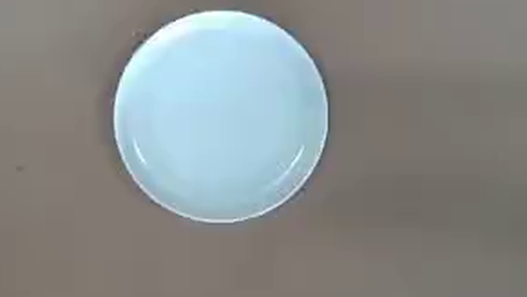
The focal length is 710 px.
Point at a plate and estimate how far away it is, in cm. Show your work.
Location: (220, 100)
Endpoints: (114, 116), (326, 116)
Size in the image = 326 - 114 = 212 px
True size ≈ 18.3 cm
Distance from the camera = focal length · true size / size in the image = 710 · 18.3 / 212 = 61.3 cm
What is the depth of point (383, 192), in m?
0.640
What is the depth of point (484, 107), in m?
0.625
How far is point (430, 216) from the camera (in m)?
0.644
